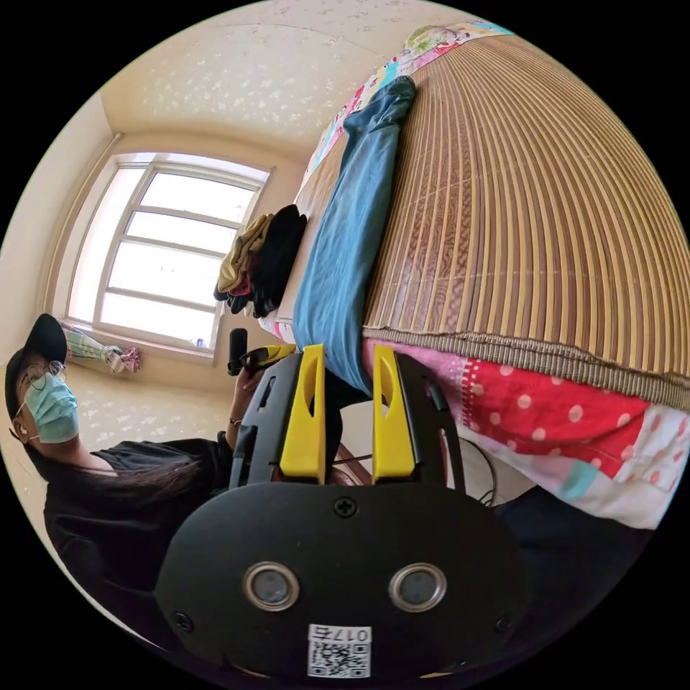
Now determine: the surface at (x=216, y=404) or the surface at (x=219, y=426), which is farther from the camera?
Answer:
The surface at (x=216, y=404).
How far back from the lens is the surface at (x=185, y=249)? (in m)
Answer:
1.42 meters.
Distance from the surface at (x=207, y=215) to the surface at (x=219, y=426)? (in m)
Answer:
1.96 meters.
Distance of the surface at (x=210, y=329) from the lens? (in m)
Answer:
1.73 meters.
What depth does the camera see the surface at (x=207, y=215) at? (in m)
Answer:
1.45 meters.
